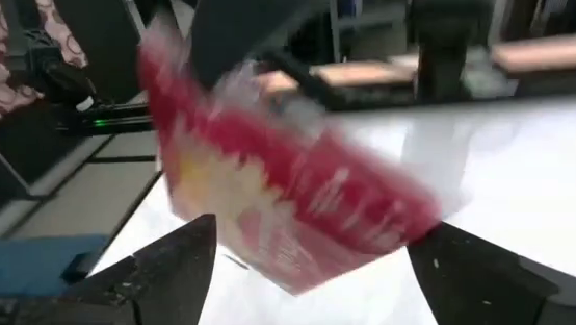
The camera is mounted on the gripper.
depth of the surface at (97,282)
Looks like 6.0 cm.

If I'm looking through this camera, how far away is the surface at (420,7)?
It's about 38.5 cm away.

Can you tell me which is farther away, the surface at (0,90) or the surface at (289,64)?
Farther: the surface at (0,90)

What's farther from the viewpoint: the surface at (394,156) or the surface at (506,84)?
The surface at (506,84) is more distant.

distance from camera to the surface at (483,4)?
It's about 37.2 cm away.

